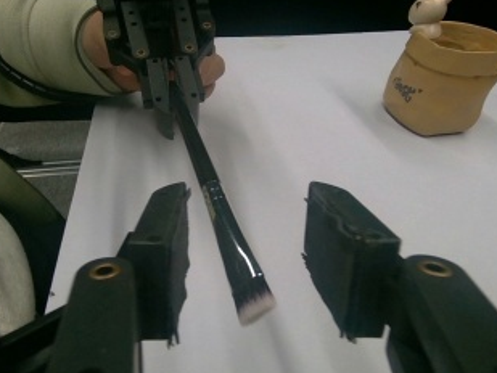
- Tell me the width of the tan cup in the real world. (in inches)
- approx. 3 inches
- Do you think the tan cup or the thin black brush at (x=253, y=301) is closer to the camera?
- the thin black brush
